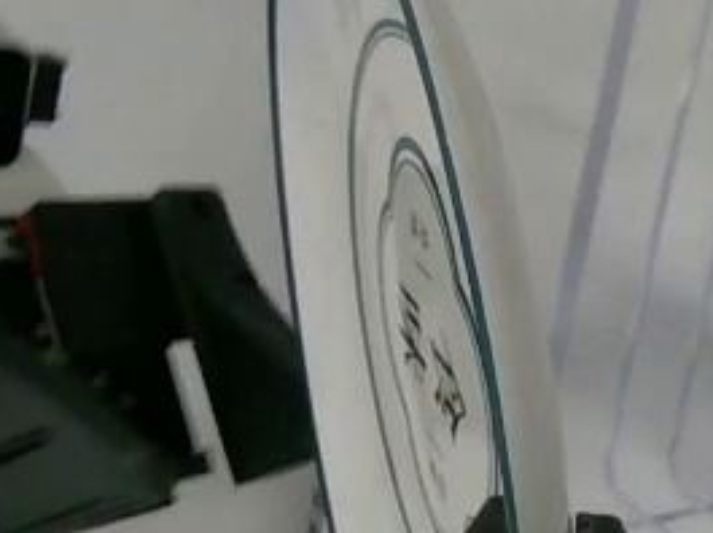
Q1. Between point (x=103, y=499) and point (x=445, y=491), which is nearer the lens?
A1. I'd say point (x=445, y=491).

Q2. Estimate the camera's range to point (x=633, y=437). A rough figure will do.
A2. Estimated at 52 centimeters.

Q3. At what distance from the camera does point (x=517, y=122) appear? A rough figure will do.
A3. The depth is 67 centimeters.

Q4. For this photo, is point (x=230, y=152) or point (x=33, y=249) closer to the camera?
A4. Point (x=33, y=249), it seems.

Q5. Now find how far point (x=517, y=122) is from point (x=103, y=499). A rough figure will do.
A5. Best guess: 46 centimeters.

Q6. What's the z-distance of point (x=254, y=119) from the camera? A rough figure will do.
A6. Estimated at 88 centimeters.

